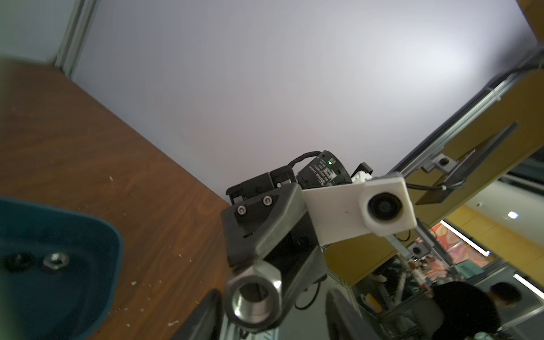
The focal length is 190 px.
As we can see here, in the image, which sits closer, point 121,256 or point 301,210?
point 301,210

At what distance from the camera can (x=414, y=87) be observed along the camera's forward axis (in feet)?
1.790

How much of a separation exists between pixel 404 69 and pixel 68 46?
953 mm

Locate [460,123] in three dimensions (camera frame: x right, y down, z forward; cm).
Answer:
(51.7, -15.9, 52.5)

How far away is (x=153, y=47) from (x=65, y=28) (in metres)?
0.235

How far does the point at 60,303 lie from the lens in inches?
9.44

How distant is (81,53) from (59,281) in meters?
0.639

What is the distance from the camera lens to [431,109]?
1.844 ft

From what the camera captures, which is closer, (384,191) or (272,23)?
(384,191)

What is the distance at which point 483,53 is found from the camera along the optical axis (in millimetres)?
506

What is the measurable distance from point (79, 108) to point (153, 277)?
1.591ft

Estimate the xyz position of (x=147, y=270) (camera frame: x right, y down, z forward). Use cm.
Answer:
(-22.4, 14.2, 34.2)

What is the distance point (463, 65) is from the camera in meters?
0.518

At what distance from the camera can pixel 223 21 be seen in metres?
0.521

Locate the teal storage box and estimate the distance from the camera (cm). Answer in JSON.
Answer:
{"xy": [73, 235], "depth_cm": 27.1}

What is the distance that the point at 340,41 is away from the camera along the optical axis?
0.520 m

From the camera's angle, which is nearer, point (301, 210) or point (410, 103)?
point (301, 210)

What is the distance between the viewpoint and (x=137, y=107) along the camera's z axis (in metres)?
0.605
